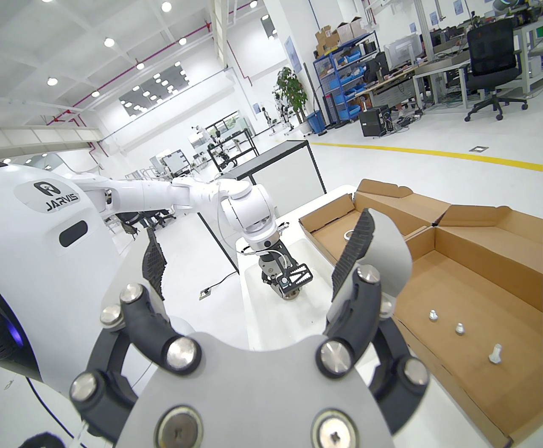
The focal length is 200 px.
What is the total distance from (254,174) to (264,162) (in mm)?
87

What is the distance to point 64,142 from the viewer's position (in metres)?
5.150

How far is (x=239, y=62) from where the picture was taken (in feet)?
19.526

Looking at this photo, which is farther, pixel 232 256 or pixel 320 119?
pixel 320 119

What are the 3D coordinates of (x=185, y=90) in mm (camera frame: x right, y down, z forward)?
(-2269, -3765, 5970)

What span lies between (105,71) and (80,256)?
24.819 feet

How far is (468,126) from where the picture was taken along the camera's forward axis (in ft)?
7.398

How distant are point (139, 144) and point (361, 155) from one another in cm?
629.3

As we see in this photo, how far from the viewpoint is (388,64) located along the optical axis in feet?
11.055

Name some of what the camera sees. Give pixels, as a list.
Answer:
- pale ring [350,233]

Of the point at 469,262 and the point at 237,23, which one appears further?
the point at 237,23

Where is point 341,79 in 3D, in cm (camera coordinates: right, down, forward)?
(184.5, -318.6, 459.1)

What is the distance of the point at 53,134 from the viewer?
4.949 m

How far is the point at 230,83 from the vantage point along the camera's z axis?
239.80 inches

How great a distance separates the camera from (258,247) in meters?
0.453

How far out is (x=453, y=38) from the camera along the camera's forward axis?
2952 mm

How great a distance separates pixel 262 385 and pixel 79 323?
1.286 feet

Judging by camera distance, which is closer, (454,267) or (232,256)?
(454,267)
